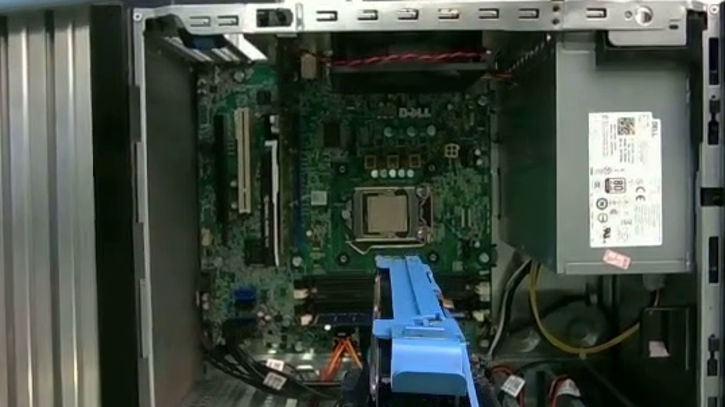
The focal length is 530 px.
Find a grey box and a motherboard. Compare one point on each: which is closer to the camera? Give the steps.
Grey box: pixel (565, 88), depth ~ 30.5 cm
Motherboard: pixel (322, 179), depth ~ 44.5 cm
Comparison: 30.5 < 44.5
Closer: grey box
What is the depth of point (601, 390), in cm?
41.2
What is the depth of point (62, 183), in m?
0.461
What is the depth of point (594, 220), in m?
0.307
